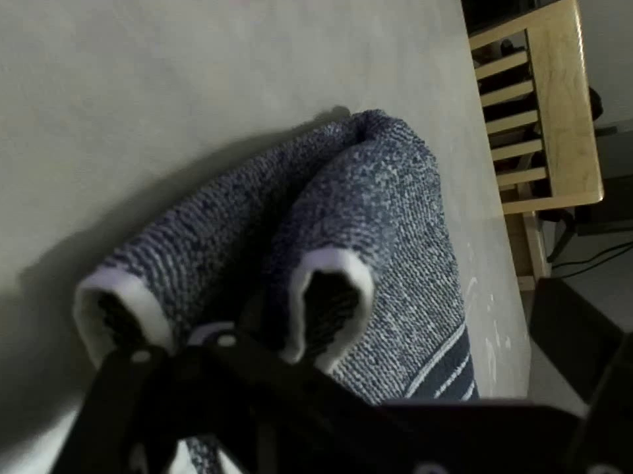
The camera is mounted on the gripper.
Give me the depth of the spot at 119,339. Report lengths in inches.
4.9
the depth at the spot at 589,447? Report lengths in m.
0.074
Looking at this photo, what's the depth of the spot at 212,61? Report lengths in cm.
19.4
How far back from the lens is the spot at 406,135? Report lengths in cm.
25.5
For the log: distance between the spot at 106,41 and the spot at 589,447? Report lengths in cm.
16.1
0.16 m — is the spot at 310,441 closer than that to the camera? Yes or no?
yes
